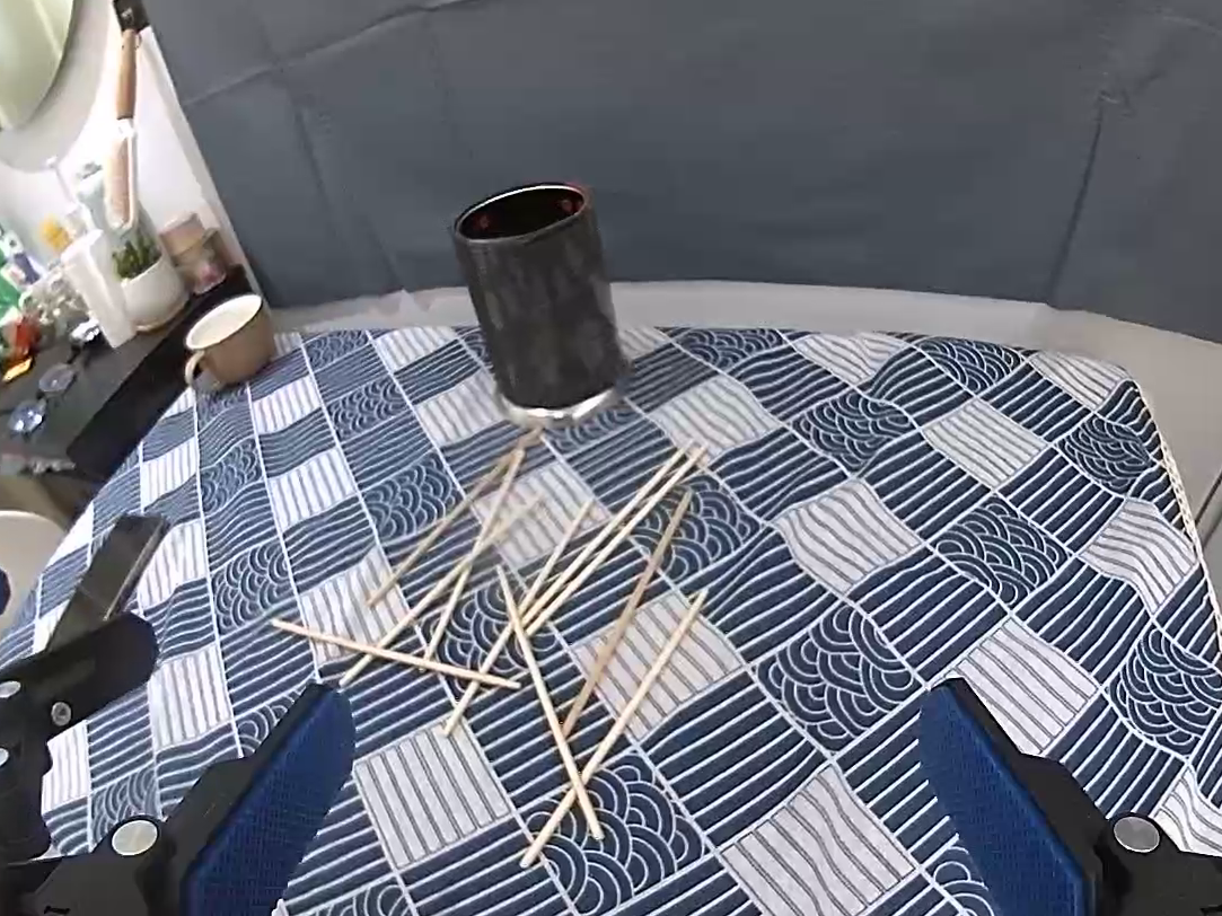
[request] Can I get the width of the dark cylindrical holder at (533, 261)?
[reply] 0.099 m
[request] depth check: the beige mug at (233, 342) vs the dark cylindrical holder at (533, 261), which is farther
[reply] The beige mug
